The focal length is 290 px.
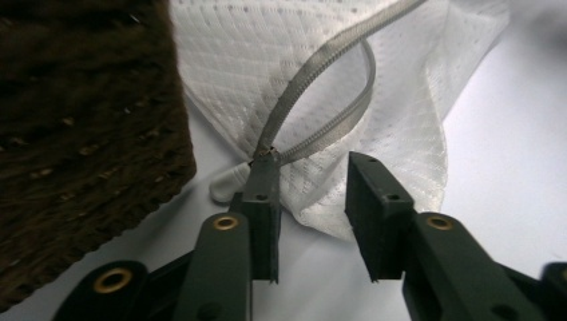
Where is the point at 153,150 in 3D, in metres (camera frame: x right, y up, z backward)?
(-0.040, 0.003, -0.088)

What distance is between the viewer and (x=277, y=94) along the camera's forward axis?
104 mm

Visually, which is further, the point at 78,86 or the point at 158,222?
the point at 158,222

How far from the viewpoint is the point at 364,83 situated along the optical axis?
0.17 meters

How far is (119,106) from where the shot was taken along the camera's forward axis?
0.07m

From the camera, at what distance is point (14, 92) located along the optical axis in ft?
0.17

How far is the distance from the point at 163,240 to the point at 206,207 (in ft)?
0.07

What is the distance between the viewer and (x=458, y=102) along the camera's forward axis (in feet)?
0.55

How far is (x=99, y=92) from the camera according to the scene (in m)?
0.06

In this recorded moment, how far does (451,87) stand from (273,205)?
0.15 metres

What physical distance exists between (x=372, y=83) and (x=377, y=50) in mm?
28

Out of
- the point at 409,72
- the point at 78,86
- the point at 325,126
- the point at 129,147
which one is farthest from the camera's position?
the point at 409,72

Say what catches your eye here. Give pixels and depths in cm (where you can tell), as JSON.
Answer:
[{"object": "zipper", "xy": [296, 87]}, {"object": "basket", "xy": [82, 121], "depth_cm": 6.5}]

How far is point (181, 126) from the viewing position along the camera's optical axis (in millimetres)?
87

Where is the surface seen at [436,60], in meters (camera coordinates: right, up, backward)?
(0.096, 0.063, -0.181)

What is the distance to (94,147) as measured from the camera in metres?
0.07

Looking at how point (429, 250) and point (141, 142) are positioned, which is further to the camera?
point (141, 142)
